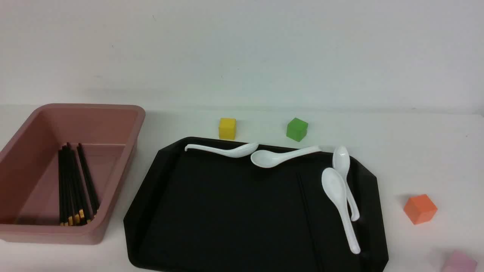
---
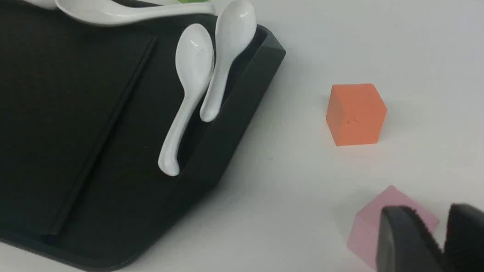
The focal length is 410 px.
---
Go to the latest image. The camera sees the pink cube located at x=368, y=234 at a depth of 9.2 inches.
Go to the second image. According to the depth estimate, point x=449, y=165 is 12.1 inches from the camera.
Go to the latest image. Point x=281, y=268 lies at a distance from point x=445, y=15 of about 15.2 inches.
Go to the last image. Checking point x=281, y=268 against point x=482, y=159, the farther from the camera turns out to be point x=482, y=159.
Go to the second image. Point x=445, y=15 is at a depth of 18.9 inches.
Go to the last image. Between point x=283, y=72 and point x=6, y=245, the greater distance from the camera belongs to point x=283, y=72.
